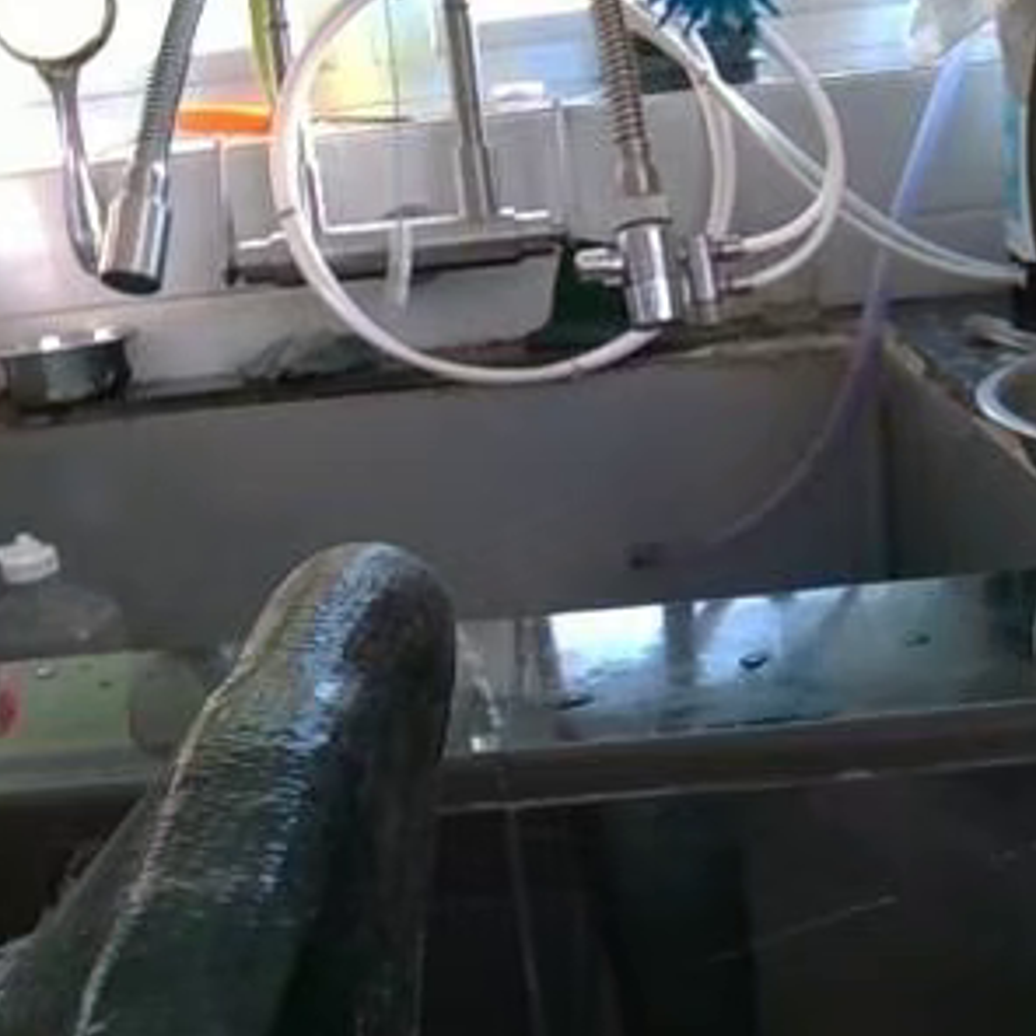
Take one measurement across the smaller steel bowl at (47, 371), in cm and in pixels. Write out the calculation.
Actual span ≈ 7.1 cm
Edges: (0, 377), (129, 362)
Apparent span = √((129 - 0)² + (377 - 362)²) = 130 px
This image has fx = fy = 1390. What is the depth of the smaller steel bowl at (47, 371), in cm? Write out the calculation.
Distance = focal length × actual span / apparent span = 1390 × 7.1 / 130 = 75.9 cm
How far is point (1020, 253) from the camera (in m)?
0.676
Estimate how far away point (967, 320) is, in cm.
64.5
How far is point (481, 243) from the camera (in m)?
0.742
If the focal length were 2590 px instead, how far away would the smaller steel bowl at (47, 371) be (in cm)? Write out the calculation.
Distance = focal length × actual span / apparent span = 2590 × 7.1 / 130 = 141.5 cm
